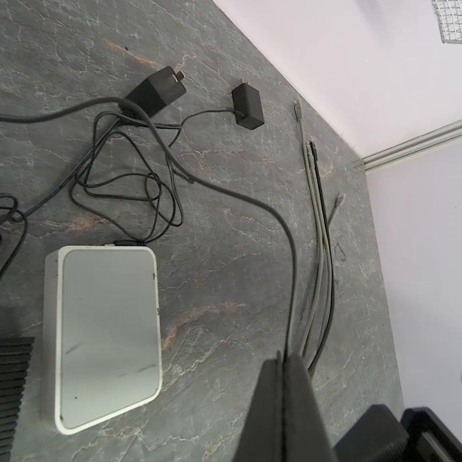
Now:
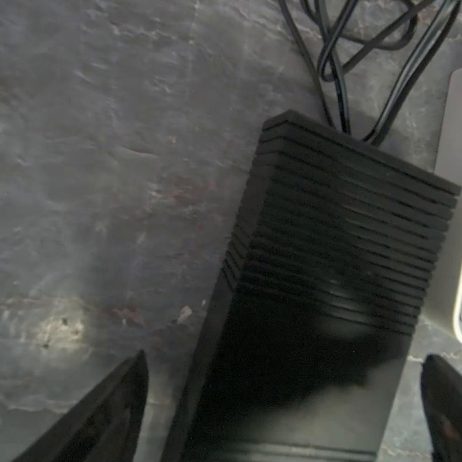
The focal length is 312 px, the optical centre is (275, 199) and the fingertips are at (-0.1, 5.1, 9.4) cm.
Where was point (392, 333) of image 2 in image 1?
out of view
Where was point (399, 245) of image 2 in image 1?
out of view
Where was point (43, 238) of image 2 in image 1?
out of view
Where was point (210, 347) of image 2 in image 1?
out of view
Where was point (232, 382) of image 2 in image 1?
out of view
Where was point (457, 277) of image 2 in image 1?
[53, 391]
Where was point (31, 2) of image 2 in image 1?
out of view
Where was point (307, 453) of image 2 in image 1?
out of view
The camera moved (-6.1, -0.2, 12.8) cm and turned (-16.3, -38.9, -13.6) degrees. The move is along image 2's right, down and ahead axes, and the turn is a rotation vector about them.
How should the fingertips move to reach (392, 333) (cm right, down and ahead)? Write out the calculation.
Match in image 1: out of view, so can't triangulate
Estimated depth ≈ 10.5 cm
Right of the camera ≈ 3.9 cm
Down from the camera ≈ 4.2 cm
Offset = (right, down, depth) - fingertips = (3.9, 4.2, 10.5) - (-0.1, 5.1, 9.4) = (4.0, -0.9, 1.1) cm
Is that point where the fingertips would close? maybe
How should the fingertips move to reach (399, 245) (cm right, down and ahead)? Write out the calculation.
Match in image 1: out of view, so can't triangulate
Estimated depth ≈ 10.3 cm
Right of the camera = (x - centre x) * depth / focal length = (399 - 275) * 10.3 / 312 = 4.1 cm
Down from the camera = (y - centre y) * depth / focal length = (245 - 199) * 10.3 / 312 = 1.5 cm
Offset = (right, down, depth) - fingertips = (4.1, 1.5, 10.3) - (-0.1, 5.1, 9.4) = (4.2, -3.6, 0.9) cm
Is that point where the fingertips would close? no
